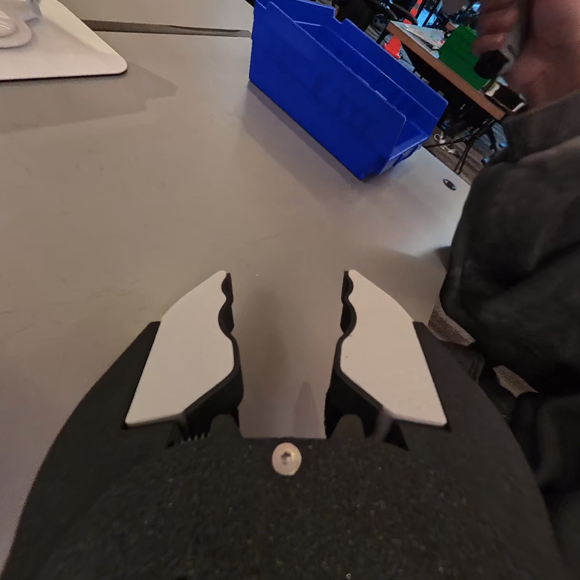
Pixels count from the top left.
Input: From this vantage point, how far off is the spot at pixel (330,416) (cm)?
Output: 19.6 cm
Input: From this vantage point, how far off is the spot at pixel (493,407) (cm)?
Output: 6.2 cm
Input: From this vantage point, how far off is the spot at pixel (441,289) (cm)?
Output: 35.8 cm
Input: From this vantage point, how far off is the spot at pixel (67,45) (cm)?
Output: 28.6 cm
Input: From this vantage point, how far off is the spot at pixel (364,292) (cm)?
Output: 10.6 cm
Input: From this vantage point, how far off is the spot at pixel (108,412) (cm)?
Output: 6.1 cm
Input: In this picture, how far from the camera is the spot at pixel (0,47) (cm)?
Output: 24.4 cm
